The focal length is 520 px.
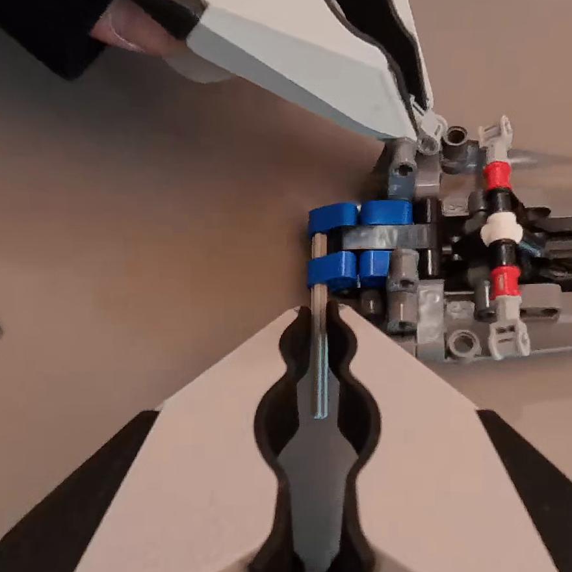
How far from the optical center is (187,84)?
195 mm

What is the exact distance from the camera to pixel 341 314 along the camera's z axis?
0.125 m

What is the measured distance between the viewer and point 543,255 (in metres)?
0.144

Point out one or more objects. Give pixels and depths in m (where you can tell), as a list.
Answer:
- blue connectors (333, 271): 0.148 m
- long grey axle (320, 364)

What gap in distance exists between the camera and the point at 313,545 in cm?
13.9

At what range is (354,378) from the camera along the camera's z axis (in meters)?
0.100

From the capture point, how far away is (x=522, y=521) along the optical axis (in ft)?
0.222
